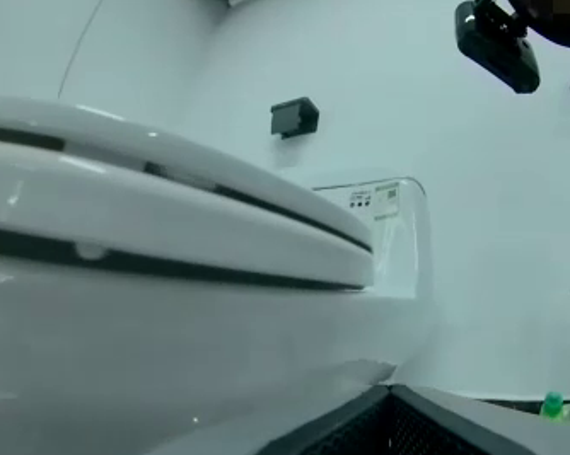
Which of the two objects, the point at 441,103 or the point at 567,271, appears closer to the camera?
the point at 567,271

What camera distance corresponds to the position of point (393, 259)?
38.7 centimetres

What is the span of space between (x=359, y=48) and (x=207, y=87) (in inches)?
42.08

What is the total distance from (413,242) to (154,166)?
0.379 meters

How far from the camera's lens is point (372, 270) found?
23.4cm

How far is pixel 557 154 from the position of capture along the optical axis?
479 mm

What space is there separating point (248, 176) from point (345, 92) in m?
1.067

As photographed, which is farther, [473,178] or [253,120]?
[253,120]

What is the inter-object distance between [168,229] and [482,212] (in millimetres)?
774

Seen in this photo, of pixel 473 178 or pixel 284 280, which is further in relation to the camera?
pixel 473 178

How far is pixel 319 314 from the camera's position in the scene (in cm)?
15.1

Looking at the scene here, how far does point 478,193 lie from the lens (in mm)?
608

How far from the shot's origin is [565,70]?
49.0 cm

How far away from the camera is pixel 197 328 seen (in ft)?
0.331

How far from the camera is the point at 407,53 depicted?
889 millimetres

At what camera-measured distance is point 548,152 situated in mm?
497

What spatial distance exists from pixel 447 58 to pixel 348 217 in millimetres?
1035

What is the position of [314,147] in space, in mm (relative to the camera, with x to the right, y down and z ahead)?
(106, -317, 1020)

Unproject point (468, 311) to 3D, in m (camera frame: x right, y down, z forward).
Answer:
(0.485, 0.228, 0.550)

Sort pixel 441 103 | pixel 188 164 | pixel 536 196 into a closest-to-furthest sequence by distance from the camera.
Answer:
pixel 188 164 < pixel 536 196 < pixel 441 103

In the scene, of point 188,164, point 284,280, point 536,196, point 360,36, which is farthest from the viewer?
point 360,36

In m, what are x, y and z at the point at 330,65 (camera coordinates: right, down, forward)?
(0.159, -0.749, 1.111)

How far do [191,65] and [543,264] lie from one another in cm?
239.7
